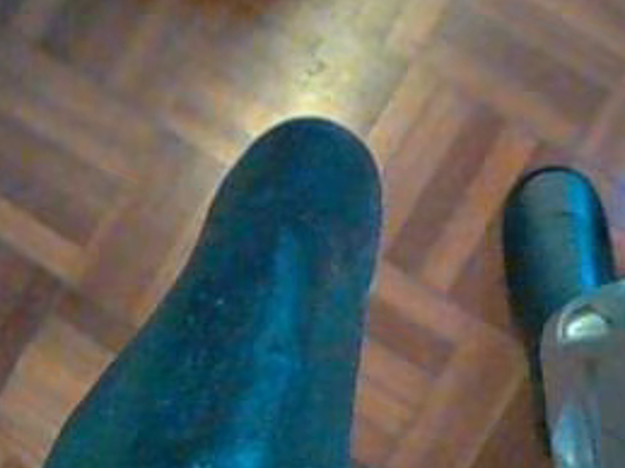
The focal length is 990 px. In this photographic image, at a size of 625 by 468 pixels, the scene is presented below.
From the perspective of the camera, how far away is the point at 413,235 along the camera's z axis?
654 mm

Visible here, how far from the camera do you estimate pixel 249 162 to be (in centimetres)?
9.1

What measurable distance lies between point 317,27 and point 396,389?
245 mm

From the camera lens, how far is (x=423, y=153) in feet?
2.123

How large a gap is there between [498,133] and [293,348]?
0.587 m

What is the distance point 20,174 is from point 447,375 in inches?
12.27

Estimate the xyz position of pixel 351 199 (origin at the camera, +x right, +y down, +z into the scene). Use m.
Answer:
(0.003, -0.003, 0.089)

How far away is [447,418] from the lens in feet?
2.166

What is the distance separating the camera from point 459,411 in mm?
658

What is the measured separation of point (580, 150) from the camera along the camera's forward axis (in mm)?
629

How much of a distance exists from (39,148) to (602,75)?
37.4cm

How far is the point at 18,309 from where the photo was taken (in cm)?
69.8

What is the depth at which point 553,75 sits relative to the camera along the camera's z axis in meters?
0.627

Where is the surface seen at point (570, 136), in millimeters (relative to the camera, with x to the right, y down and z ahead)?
(167, -64, 630)

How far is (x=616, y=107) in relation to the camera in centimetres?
62.2

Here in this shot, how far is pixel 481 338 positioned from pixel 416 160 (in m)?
0.126

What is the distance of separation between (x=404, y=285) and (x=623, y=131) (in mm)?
177

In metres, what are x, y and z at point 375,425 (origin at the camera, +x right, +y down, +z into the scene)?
(0.042, 0.126, 0.669)
